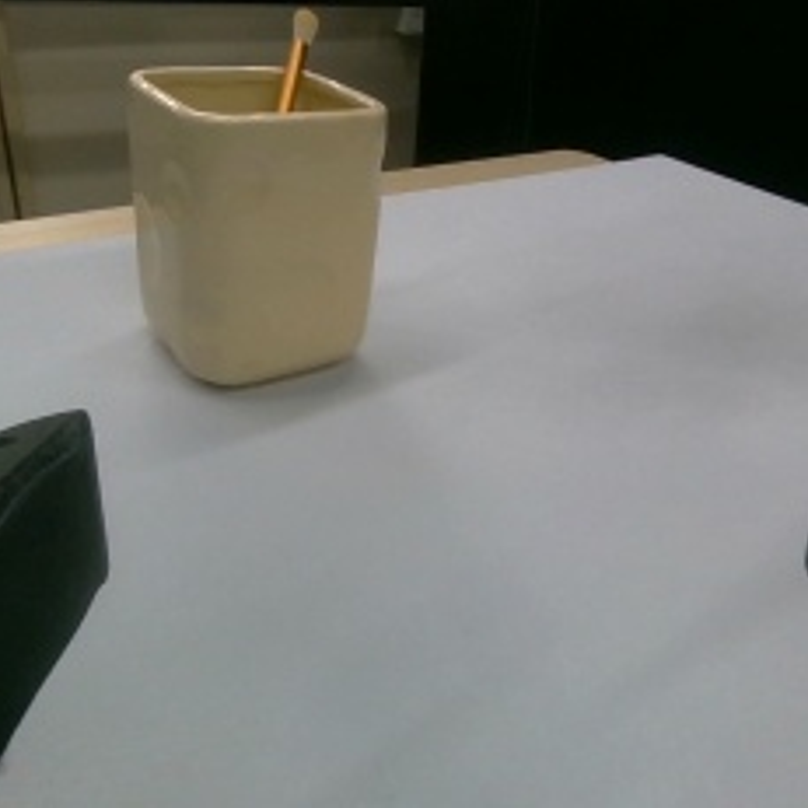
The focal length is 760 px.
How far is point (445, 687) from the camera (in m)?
0.200
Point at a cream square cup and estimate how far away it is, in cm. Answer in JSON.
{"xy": [253, 176], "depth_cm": 26.0}
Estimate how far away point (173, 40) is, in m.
1.449
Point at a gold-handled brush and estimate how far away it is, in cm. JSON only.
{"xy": [306, 22], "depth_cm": 32.2}
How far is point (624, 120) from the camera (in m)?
1.334
